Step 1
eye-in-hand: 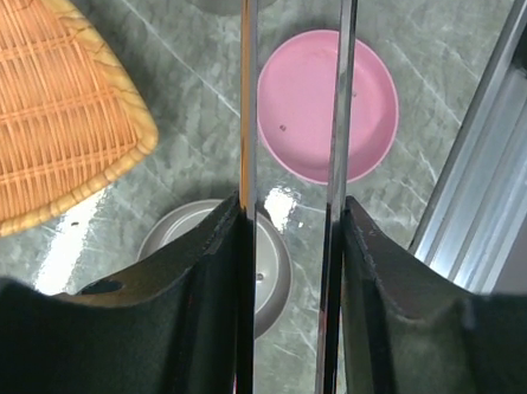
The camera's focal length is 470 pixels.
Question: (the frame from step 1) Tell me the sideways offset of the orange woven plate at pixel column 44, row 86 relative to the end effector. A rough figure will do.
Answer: 18 cm left.

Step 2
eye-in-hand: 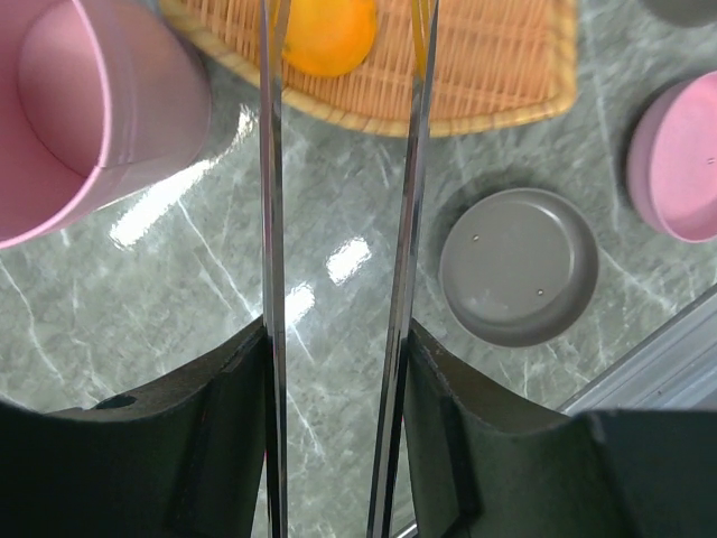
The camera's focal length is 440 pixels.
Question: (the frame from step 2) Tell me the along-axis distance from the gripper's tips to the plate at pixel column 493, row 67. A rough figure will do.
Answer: 18 cm forward.

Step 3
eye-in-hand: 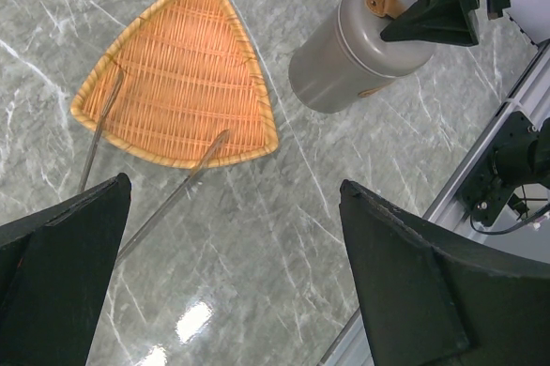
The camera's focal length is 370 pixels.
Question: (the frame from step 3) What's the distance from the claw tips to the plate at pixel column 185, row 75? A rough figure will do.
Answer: About 33 cm straight-line.

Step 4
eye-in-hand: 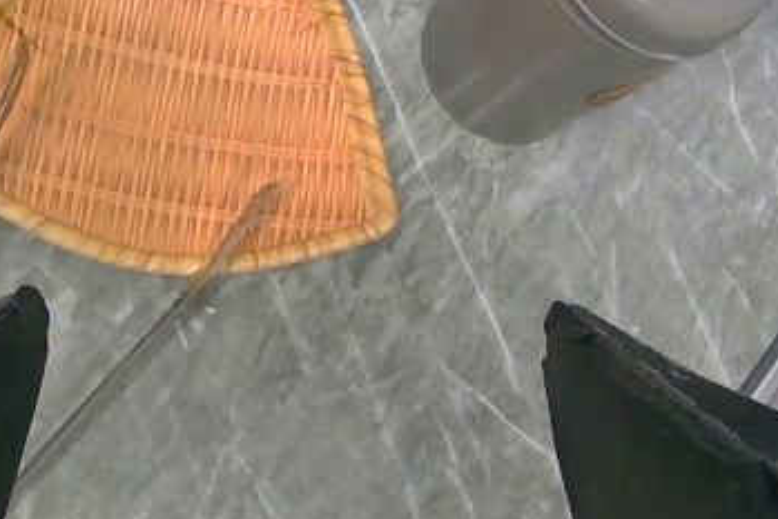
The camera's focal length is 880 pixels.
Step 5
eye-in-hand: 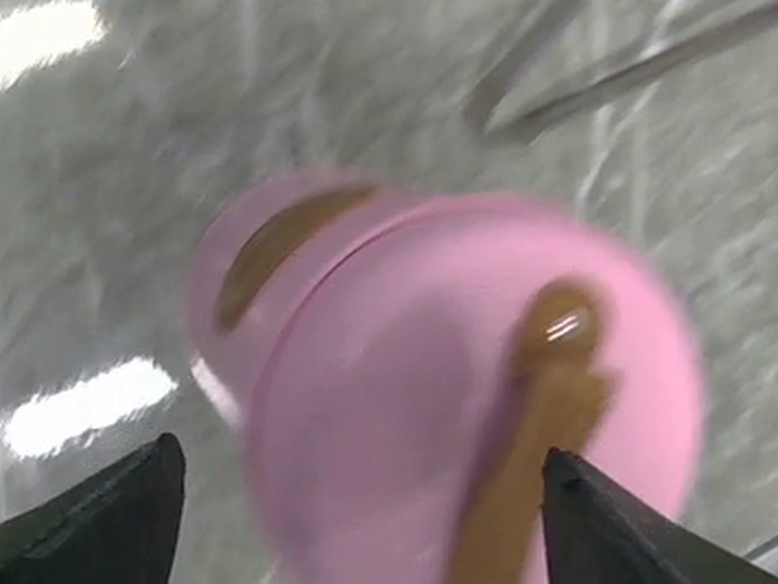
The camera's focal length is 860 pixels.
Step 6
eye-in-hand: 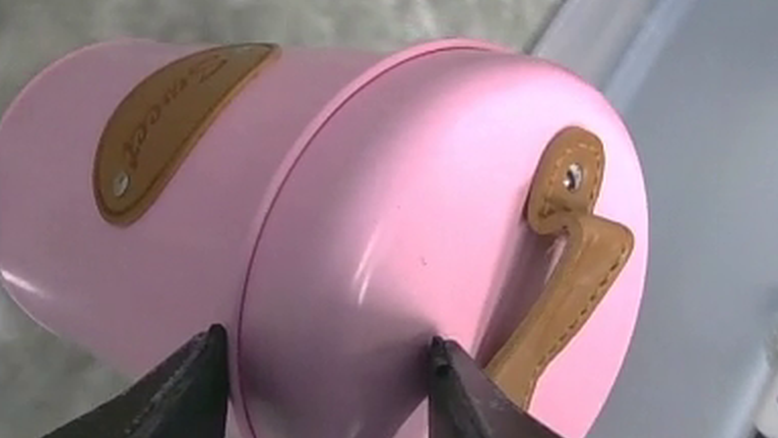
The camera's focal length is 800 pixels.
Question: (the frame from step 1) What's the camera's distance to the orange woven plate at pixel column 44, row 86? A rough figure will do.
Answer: Close to 31 cm.

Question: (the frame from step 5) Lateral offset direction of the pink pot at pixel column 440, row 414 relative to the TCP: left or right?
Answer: Should be right.

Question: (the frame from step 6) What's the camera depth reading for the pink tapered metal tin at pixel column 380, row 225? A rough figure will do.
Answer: I'd estimate 13 cm.

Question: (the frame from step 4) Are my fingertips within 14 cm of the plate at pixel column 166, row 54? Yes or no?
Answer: No

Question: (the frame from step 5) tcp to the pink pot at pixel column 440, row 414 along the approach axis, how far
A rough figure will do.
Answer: The pink pot at pixel column 440, row 414: 2 cm.

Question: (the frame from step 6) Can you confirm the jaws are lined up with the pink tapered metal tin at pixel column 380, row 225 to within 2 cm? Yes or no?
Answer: No

